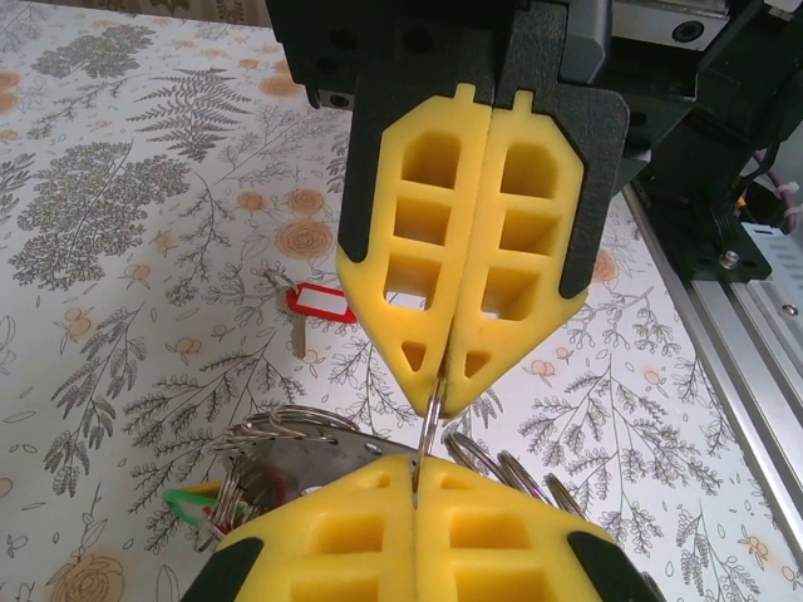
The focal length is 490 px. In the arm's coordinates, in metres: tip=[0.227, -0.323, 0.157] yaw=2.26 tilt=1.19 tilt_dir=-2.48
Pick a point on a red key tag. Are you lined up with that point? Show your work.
Red key tag: pixel (308, 300)
Spot straight below the gripper: below the picture
Offset right in the picture ≈ -0.053 m
Offset up in the picture ≈ 0.164 m
Picture right, in the arm's axes = (cos(yaw), sin(yaw)) = (cos(2.26), sin(2.26)) = (-0.636, 0.772)
Picture up, in the arm's axes = (-sin(yaw), cos(yaw)) = (-0.772, -0.636)
Move = offset right × picture right + offset up × picture up = -0.053 × (-0.636, 0.772) + 0.164 × (-0.772, -0.636) = (-0.093, -0.145) m
Goal = tip + move = (0.227, -0.323) + (-0.093, -0.145) = (0.134, -0.468) m
Distance to move = √((-0.093)² + (-0.145)²) = 0.172 m
Lined up (within 0.02 m)? 0.172 ≥ 0.02, so no
